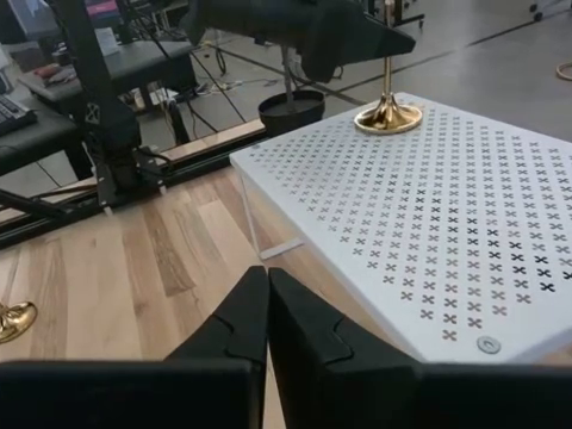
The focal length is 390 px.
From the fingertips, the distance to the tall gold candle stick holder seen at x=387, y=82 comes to 36.3 centimetres.
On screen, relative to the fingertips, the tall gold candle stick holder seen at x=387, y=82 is higher.
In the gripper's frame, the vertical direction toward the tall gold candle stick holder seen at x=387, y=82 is up.
